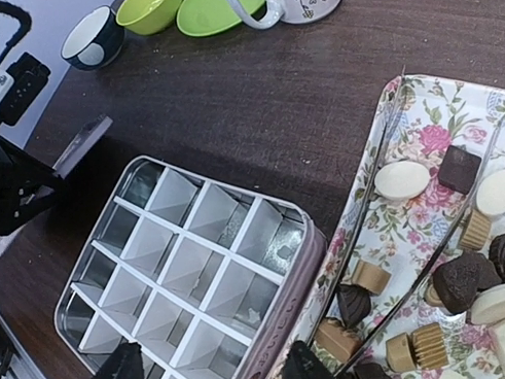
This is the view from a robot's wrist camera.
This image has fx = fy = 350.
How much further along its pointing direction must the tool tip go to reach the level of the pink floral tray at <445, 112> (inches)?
approx. 6.4 inches
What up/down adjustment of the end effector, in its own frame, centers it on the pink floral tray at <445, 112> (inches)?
up 1.5 inches
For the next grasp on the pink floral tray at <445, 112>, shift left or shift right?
right
